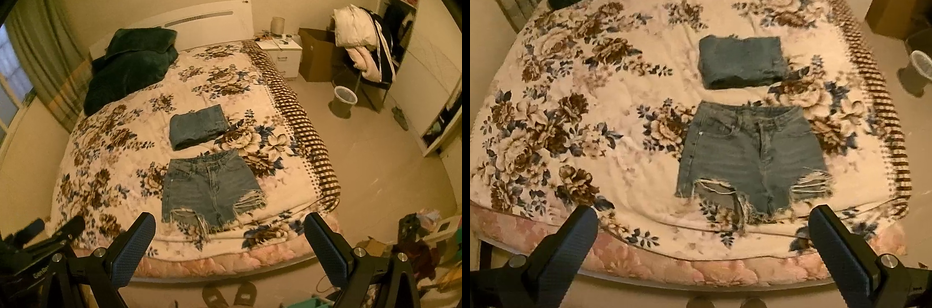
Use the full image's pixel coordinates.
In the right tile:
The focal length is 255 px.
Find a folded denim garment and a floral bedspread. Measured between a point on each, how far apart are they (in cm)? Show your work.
Folded denim garment: pixel (742, 62), depth: about 83.3 cm
Floral bedspread: pixel (600, 116), depth: about 79.7 cm
Offset across the image: about 50.5 cm
Depth offset = 83.3 - 79.7 = 3.6 cm
Straight-line distance = sqrt(offset across the image^2 + depth offset^2) = sqrt(50.5^2 + 3.6^2) = 50.6 cm
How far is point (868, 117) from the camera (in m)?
0.75
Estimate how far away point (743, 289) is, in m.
0.65
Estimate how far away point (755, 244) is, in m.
0.63
